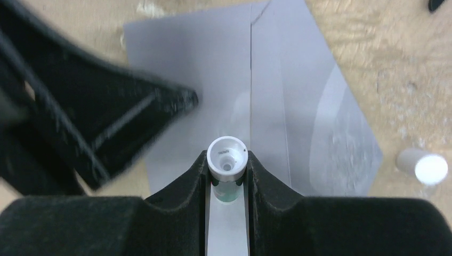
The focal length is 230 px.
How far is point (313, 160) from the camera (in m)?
0.173
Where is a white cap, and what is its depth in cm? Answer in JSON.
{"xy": [418, 162], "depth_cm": 14.8}
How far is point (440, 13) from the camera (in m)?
0.153
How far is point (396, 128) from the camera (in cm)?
16.5
